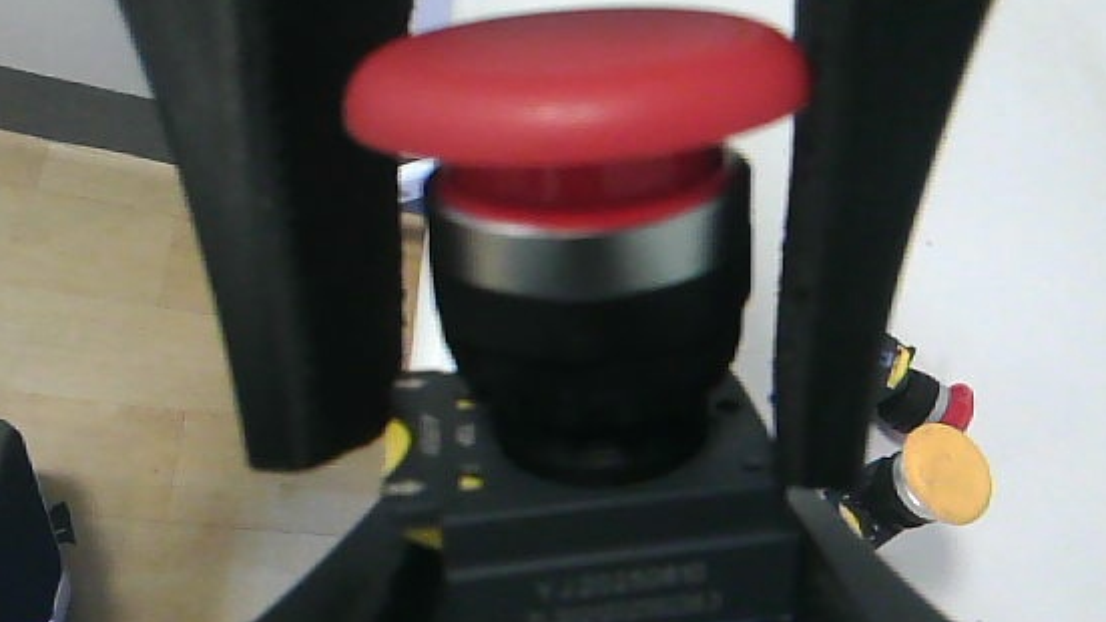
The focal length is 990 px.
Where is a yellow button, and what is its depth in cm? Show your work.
Pixel: (946, 466)
Opposite edges: (909, 435), (984, 510)
Size in the image = √((984 - 909)² + (510 - 435)²) = 106 px
Physical size ≈ 4.1 cm
Depth = focal length · physical size / size in the image = 990 · 4.1 / 106 = 38.3 cm
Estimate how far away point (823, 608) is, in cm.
10.6
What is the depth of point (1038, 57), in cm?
63.5
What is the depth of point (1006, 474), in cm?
48.6
